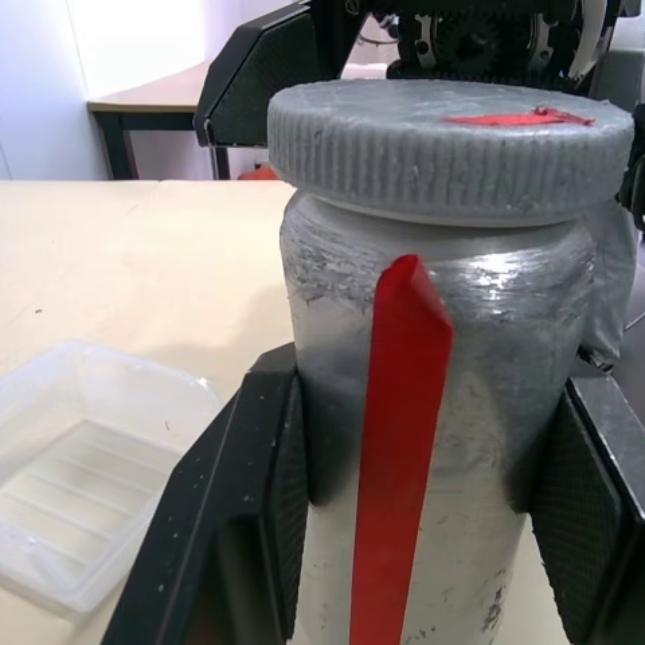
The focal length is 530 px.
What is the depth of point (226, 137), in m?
0.121
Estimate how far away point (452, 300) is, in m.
0.062
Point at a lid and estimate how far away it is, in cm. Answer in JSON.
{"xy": [390, 148], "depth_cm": 5.7}
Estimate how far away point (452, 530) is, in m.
0.078
